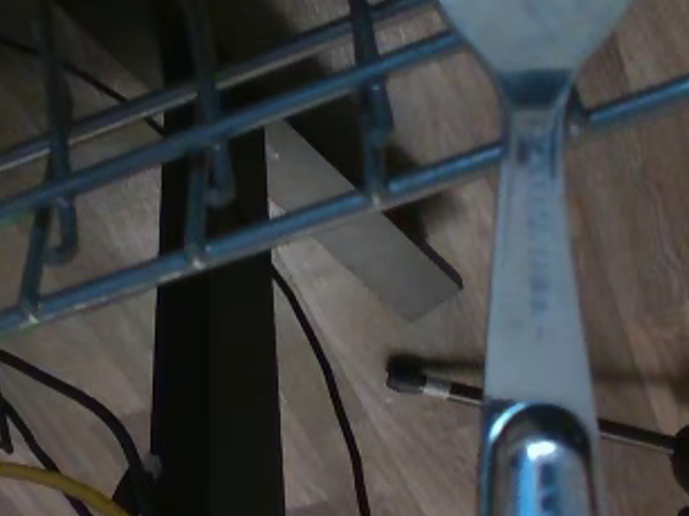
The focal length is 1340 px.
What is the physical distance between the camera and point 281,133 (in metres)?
1.16

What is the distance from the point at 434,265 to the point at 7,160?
3.266ft

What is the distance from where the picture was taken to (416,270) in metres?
1.27

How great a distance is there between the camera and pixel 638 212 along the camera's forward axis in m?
1.29

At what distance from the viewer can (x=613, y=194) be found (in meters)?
1.28

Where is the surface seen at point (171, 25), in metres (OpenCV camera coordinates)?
(-0.131, -0.177, 1.024)

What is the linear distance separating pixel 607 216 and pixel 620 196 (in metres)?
0.02

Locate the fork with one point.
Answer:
(533, 191)

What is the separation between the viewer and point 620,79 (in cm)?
119.5

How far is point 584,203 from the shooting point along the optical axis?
1.28 metres

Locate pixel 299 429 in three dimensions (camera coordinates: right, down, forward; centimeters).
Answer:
(-4.8, 18.4, 143.6)

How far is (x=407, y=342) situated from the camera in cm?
140.1

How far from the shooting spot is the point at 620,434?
4.645ft

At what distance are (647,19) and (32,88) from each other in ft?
1.72

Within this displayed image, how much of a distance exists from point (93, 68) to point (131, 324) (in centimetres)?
39.3
